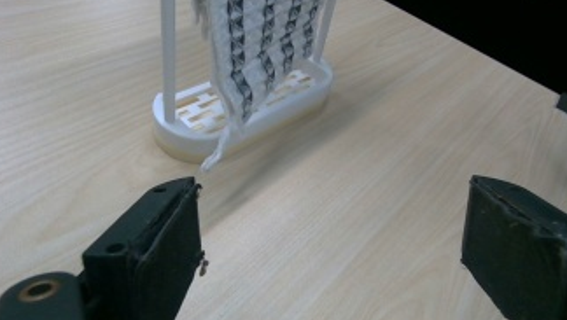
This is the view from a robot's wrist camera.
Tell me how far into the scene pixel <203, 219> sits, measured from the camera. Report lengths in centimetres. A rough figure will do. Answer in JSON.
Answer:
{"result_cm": 24}
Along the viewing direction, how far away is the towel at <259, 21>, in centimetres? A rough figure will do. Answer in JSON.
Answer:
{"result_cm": 23}
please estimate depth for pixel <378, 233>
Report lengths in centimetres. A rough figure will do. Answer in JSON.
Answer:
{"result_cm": 26}
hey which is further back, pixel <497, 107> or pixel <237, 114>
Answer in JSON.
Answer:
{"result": "pixel <497, 107>"}
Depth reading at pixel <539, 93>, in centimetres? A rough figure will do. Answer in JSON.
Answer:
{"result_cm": 45}
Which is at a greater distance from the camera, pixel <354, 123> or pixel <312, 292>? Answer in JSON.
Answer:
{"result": "pixel <354, 123>"}
